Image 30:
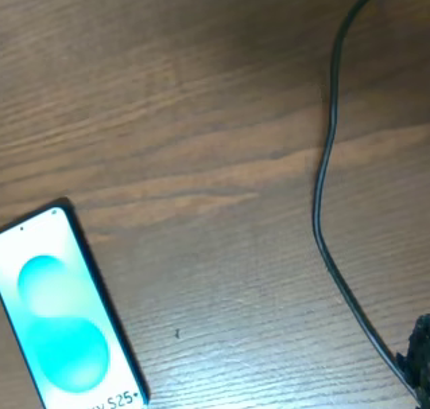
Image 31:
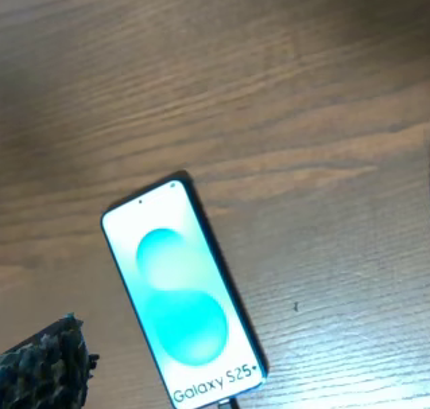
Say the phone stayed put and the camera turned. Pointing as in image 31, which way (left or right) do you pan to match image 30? right
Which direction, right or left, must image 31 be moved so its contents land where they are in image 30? left
